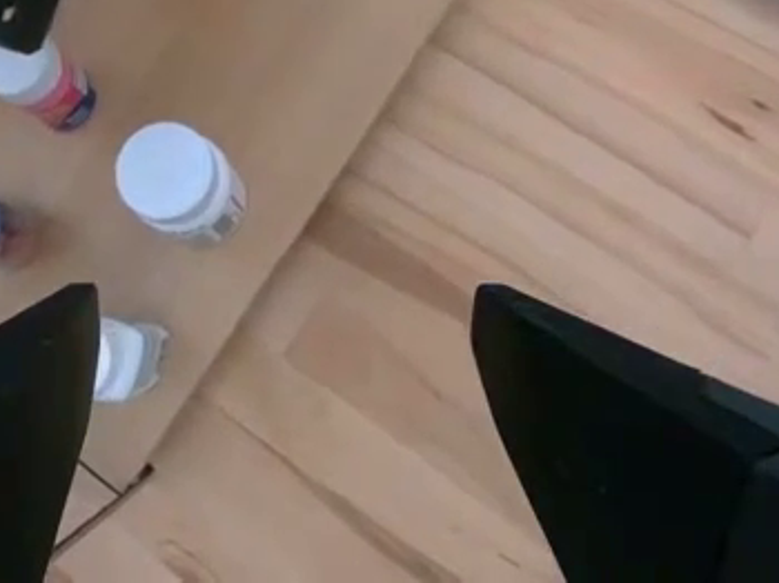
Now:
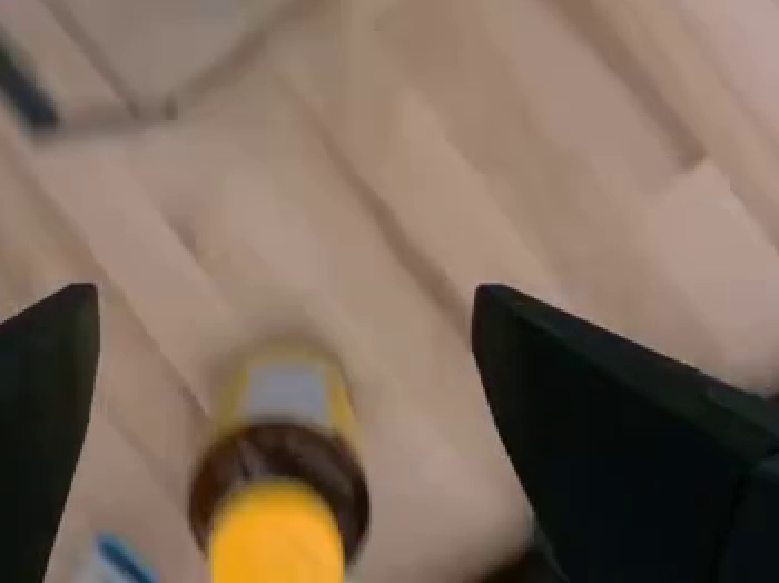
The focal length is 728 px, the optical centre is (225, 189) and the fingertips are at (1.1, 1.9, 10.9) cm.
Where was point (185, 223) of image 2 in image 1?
[185, 565]
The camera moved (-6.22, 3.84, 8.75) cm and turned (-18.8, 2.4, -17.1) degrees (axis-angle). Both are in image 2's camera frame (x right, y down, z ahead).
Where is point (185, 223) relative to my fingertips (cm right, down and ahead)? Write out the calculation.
In image 1: (185, 565)
Lens distortion: small
Corrected for the turn = (185, 565) rotated by (18.8, -2.4, 17.1) degrees = (95, 273)
Parallax in x = 95 − 185 = -90 px
Pixels from centre = 95 − 225 = -130 px
Depth = (focal length × move right − pixels from centre × move ahead) / parallax = (728 × (-6.22) − (-130) × 8.75) / (-90) = (-4528.16 − (-1137.5)) / (-90) = -3390.66 / (-90) = 37.7 cm
Right of the camera = (x − centre x) × depth / focal length = (185 − 225) × 37.7 / 728 = -2.1 cm
Down from the camera = (y − centre y) × depth / focal length = (223 − 189) × 37.7 / 728 = 1.8 cm
Offset = (right, down, depth) − fingertips = (-2.1, 1.8, 37.7) − (1.1, 1.9, 10.9) = (-3.2, -0.1, 26.8) cm
Between the fingers? no
